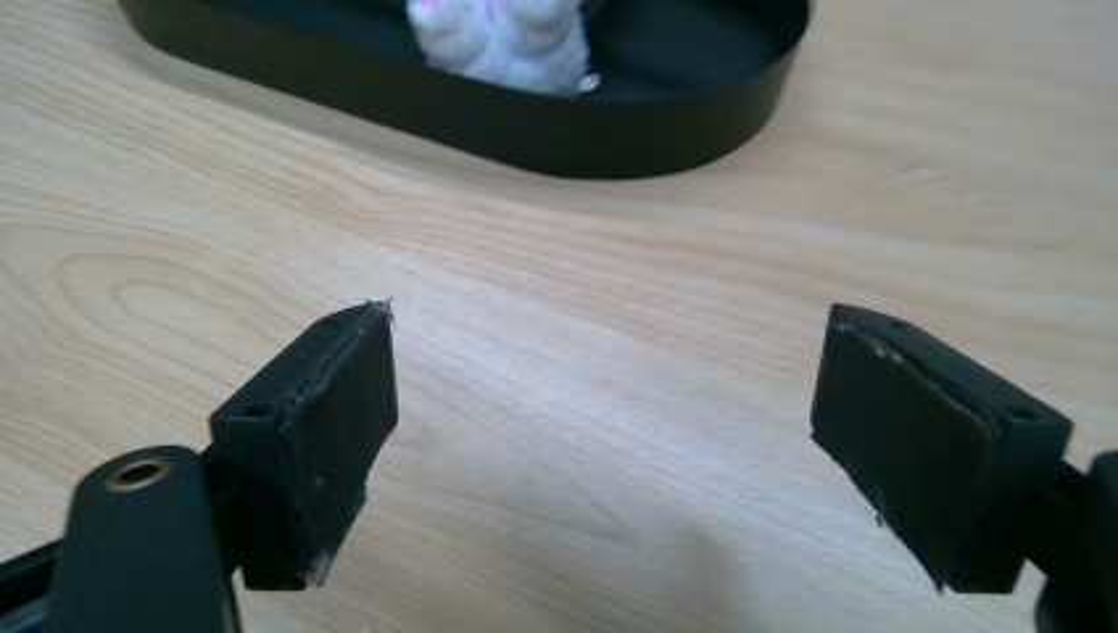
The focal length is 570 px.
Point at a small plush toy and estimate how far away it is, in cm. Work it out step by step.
Position in the image: (510, 43)
Endpoints: (423, 48), (586, 48)
Size in pixels = 586 - 423 = 163 px
Physical size ≈ 5.1 cm
Distance from the camera = focal length × physical size / size in pixels = 570 × 5.1 / 163 = 17.8 cm
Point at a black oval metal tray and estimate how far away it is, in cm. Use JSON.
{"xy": [689, 56], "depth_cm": 23.1}
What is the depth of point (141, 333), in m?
0.151
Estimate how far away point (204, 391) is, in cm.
14.2
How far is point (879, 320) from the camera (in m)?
0.089
